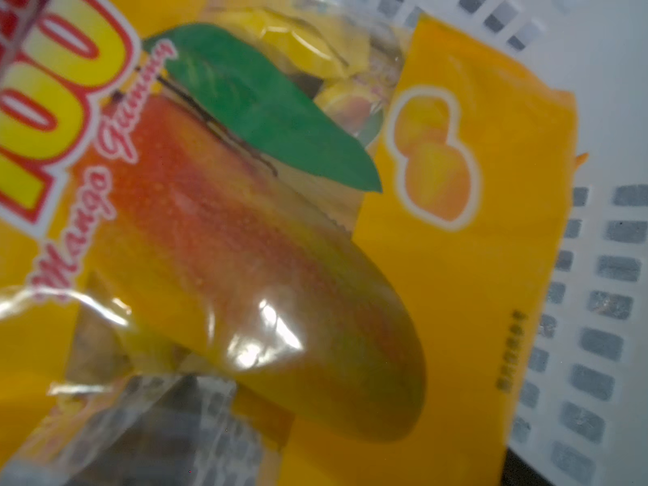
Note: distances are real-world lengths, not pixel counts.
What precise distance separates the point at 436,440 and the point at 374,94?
0.087 m

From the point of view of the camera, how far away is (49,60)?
56 millimetres

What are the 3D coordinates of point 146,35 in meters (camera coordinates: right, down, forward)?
(-0.043, -0.047, 0.062)

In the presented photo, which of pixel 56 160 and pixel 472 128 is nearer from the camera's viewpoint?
pixel 56 160

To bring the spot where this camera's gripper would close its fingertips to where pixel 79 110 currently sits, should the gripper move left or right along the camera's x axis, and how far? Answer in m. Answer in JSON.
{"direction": "left", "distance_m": 0.049}

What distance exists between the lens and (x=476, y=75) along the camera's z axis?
0.269ft

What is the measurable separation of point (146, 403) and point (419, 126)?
98mm

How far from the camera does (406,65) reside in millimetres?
79

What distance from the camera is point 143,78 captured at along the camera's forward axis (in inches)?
2.41

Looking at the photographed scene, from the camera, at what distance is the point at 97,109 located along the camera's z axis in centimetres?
5.8

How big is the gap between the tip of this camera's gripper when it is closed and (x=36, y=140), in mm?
98

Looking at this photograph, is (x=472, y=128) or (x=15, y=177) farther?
(x=472, y=128)

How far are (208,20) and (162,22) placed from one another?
0.011m

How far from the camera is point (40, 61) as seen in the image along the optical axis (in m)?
0.055

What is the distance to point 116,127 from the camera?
0.193ft

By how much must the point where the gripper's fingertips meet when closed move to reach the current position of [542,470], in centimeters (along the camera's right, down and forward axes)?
(6.6, 1.0, -1.5)

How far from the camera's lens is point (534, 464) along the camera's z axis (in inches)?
3.25

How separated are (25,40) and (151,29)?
1.03 inches

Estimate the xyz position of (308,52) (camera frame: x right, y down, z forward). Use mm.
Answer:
(-5, -49, 74)

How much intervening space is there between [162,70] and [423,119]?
0.225 feet

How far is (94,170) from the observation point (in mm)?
58

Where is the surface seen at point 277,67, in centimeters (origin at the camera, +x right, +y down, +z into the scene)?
(-1.3, -4.4, 7.2)

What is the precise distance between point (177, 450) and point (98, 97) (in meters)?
0.080
